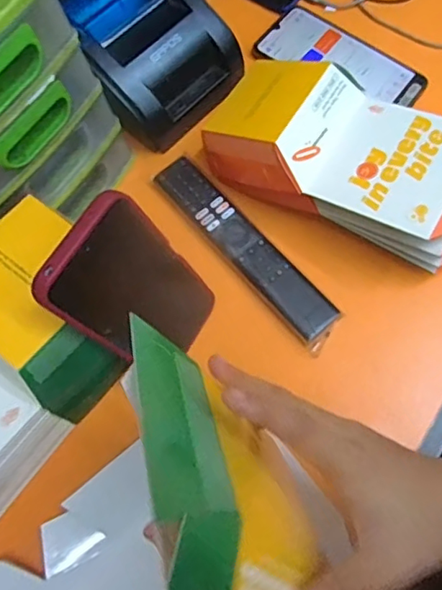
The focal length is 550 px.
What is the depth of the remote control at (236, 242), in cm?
48.5
